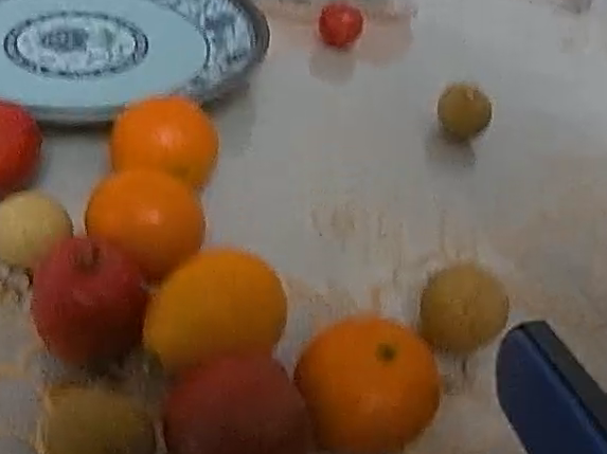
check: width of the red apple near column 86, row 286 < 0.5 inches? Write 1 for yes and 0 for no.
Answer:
0
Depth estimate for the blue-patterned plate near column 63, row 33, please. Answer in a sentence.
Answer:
From the lens, the blue-patterned plate near column 63, row 33 is about 11.9 inches away.
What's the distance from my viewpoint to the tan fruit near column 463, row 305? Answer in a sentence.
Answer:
Looking through the camera, the tan fruit near column 463, row 305 is about 6.5 inches away.
